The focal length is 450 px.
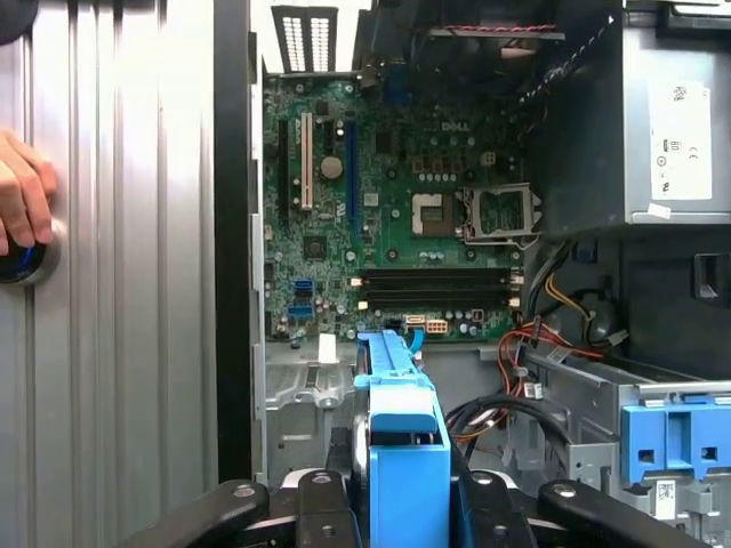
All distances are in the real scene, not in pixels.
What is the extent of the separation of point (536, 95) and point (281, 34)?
0.764 ft

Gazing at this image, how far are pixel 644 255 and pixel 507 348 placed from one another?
0.502ft

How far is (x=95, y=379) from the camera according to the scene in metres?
0.42

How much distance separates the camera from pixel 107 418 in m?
0.42

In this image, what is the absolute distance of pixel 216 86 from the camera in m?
0.26

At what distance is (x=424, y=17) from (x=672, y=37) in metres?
0.16

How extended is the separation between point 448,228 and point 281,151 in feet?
0.56

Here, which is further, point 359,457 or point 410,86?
point 410,86

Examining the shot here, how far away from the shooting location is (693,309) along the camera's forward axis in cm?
35.8

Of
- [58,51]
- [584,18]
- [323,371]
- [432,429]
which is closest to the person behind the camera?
[432,429]

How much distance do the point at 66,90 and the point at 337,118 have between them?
254mm

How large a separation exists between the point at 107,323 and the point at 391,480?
39.5cm

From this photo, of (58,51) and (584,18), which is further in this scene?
(58,51)

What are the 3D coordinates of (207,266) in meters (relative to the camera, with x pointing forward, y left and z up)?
(0.428, 0.150, 0.012)

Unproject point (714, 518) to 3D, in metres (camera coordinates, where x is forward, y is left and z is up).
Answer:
(0.291, -0.227, -0.156)

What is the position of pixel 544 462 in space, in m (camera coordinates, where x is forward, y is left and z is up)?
(0.393, -0.157, -0.161)

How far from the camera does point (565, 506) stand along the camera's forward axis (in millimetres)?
100

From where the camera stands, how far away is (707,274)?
0.990ft

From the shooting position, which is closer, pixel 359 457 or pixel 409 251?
pixel 359 457

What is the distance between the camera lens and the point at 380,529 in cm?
11.2

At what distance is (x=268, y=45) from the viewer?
359 millimetres

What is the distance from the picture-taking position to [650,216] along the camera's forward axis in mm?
294

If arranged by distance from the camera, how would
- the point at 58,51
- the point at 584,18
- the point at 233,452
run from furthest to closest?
the point at 58,51 > the point at 584,18 > the point at 233,452
